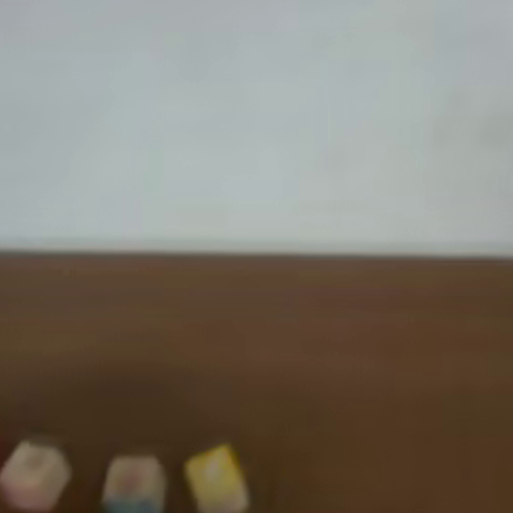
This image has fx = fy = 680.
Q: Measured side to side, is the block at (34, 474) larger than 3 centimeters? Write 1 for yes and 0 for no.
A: 1
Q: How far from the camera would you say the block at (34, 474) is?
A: 43.9 centimeters.
